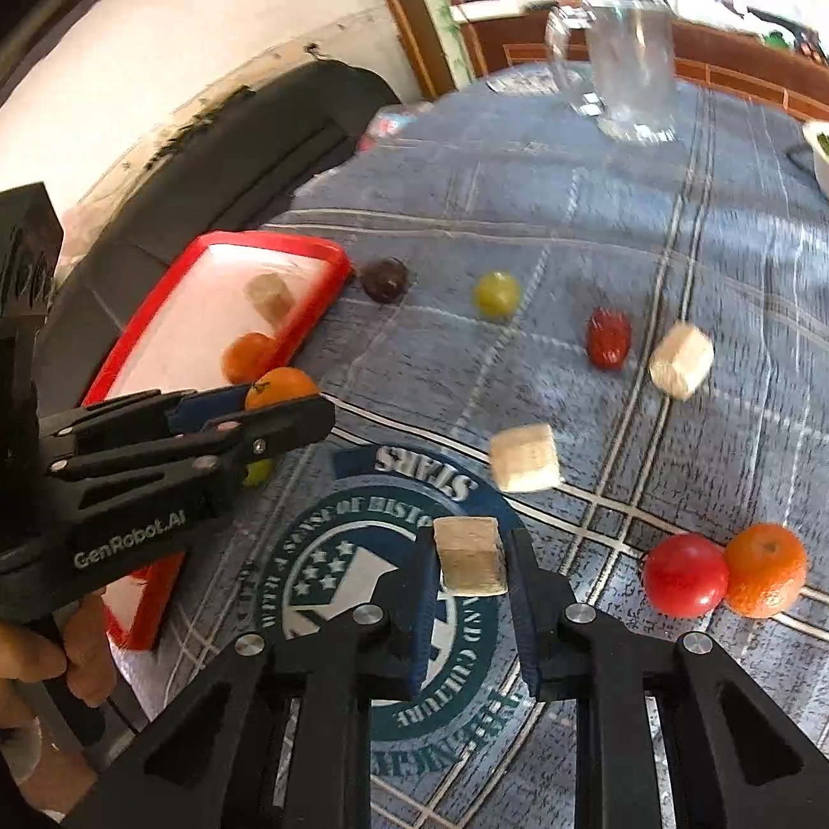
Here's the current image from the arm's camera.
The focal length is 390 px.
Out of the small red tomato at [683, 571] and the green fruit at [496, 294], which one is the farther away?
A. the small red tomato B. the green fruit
B

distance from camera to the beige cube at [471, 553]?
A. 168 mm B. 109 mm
B

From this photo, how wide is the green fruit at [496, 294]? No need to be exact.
24 mm

